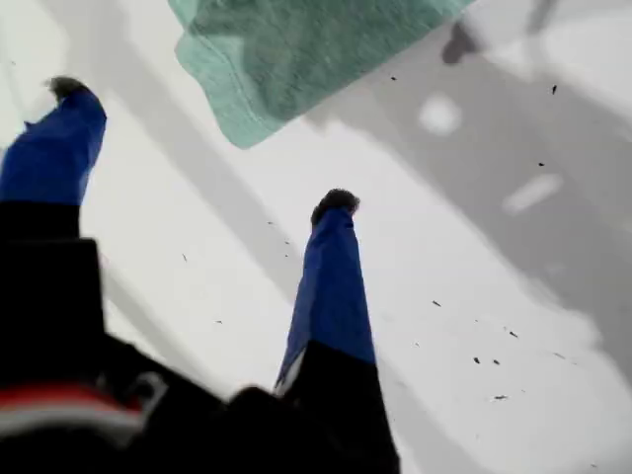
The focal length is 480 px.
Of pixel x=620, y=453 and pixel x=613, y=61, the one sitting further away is pixel x=620, y=453.
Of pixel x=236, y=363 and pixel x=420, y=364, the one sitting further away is pixel x=236, y=363.
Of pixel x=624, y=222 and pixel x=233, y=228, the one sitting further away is pixel x=233, y=228.
